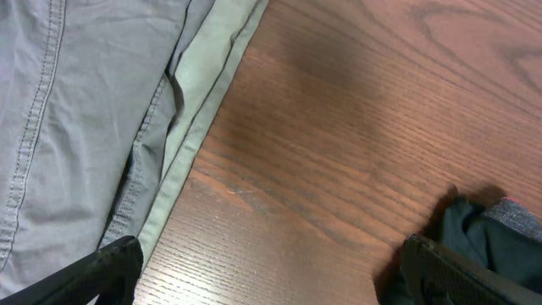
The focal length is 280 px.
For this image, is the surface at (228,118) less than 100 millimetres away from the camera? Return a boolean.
False
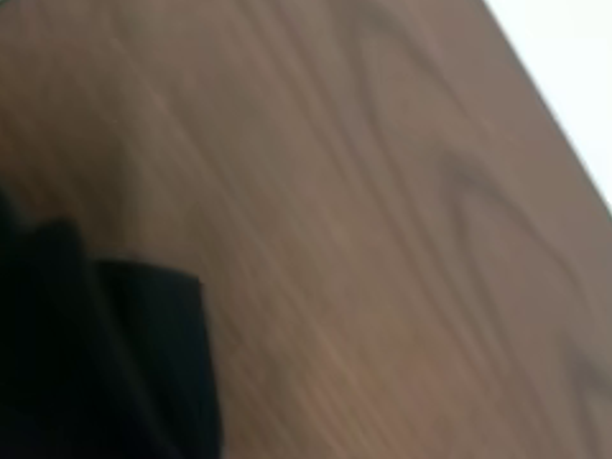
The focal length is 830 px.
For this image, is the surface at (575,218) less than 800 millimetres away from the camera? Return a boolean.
True
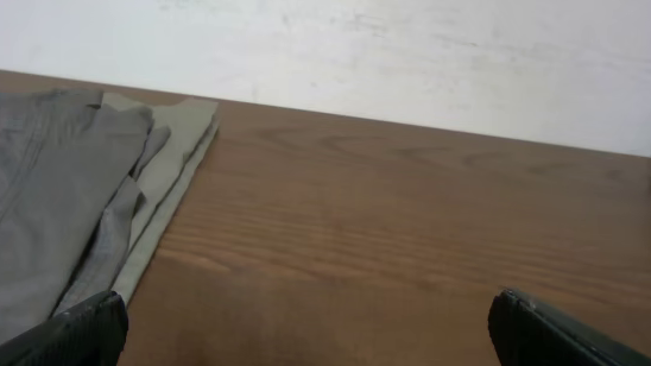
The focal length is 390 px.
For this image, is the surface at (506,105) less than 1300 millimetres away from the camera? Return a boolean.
True
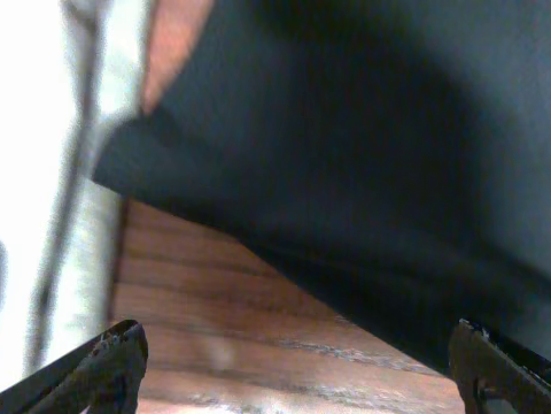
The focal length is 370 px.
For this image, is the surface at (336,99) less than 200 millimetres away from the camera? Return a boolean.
True
